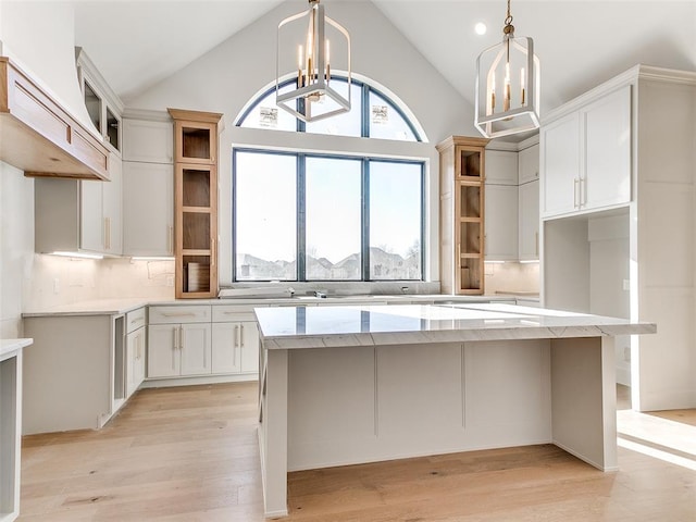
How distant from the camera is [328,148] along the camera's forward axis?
16.4 feet

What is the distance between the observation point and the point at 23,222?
298cm

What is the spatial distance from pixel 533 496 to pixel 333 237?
357 cm

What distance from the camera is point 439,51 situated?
5.10 meters

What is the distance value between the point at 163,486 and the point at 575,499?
2126 mm

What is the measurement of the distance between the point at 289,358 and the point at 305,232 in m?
2.83

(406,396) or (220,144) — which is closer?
(406,396)

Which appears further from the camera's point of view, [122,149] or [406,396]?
[122,149]

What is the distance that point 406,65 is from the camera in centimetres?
533

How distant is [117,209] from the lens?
4047 millimetres

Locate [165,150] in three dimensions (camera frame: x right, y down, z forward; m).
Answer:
(-1.89, -1.14, 4.27)

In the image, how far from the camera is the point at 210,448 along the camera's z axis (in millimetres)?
2670

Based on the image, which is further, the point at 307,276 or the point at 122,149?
the point at 307,276

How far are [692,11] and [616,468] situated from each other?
3.37 metres

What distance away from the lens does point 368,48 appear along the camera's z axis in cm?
520

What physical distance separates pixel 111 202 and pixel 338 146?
2553mm

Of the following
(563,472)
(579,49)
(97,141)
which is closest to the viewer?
(563,472)

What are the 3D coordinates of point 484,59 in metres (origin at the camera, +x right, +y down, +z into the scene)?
(1.62, -2.40, 4.89)

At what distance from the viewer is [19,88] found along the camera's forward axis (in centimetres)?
191

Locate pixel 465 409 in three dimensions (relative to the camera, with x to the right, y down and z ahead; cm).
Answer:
(74, 93, 257)

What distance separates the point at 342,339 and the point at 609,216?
3729mm

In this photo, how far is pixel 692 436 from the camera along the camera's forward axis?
2836 mm

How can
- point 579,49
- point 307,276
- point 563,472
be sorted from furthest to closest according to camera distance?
point 307,276 > point 579,49 > point 563,472
